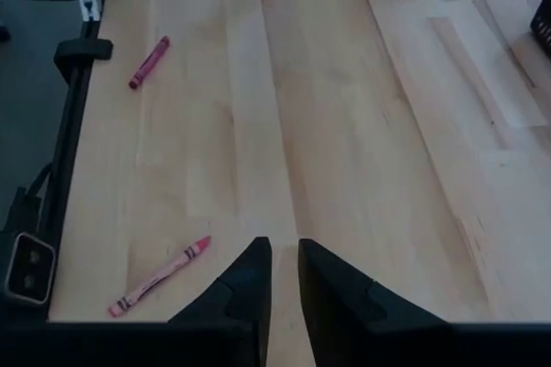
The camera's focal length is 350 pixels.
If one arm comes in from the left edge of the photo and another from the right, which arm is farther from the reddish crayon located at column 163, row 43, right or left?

right

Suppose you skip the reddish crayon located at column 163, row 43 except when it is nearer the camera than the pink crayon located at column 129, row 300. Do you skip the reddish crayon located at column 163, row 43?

yes

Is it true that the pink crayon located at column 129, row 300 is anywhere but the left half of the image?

no

